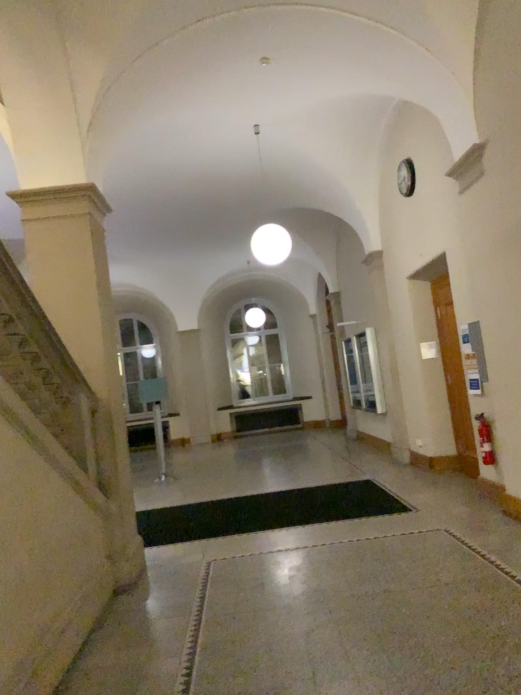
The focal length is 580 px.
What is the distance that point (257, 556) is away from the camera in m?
4.80

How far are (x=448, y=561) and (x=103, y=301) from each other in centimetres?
336

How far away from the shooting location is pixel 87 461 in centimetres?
445

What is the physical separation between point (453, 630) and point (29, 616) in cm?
224

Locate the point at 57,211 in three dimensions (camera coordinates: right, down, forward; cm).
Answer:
(-168, -106, 480)

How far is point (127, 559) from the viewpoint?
4859 millimetres

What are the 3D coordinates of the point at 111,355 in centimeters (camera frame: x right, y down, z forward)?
(-125, 13, 489)

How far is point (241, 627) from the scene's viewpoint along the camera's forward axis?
3.51 metres

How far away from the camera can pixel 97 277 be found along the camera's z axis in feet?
16.1

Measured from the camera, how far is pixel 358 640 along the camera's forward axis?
316 centimetres

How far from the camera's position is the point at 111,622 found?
3.84 metres

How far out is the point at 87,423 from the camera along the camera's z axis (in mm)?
4484

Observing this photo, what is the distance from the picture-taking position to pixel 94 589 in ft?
13.2

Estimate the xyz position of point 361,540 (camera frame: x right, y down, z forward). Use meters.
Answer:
(0.85, 1.68, 4.86)

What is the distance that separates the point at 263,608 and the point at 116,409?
79.6 inches
